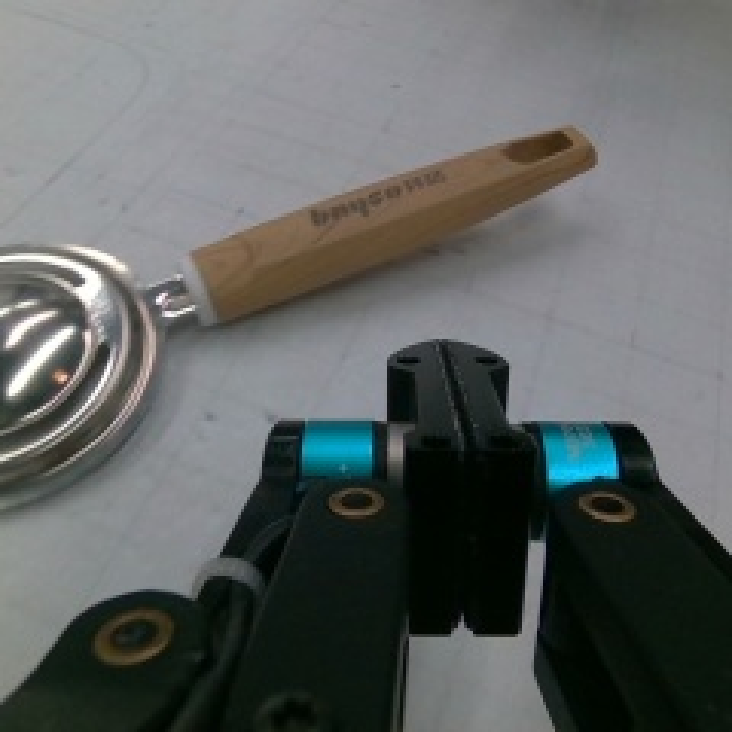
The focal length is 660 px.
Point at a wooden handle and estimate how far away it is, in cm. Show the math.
Location: (340, 236)
Edge pixels: (378, 183), (405, 255)
Size in pixels = √((405 − 378)² + (255 − 183)²) = 77 px
Physical size ≈ 2.0 cm
Depth = focal length × physical size ÷ size in pixels = 660 × 2.0 ÷ 77 = 17.1 cm
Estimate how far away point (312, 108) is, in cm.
23.3
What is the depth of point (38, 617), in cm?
12.7
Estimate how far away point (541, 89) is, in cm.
25.7
